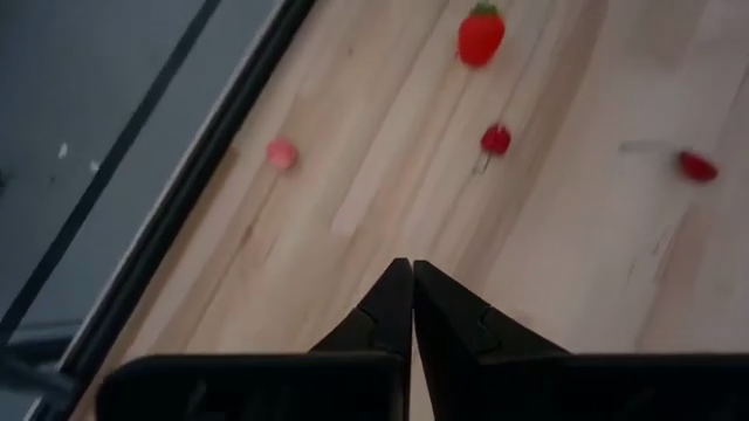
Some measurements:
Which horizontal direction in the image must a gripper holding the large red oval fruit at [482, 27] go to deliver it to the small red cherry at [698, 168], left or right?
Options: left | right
right
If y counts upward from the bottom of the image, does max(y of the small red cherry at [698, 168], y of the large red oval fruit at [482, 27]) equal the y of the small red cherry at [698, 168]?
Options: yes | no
no
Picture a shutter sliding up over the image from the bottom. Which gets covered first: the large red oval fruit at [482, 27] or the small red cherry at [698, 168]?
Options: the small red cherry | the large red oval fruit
the small red cherry
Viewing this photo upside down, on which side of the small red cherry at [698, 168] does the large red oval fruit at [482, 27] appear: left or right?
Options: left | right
right
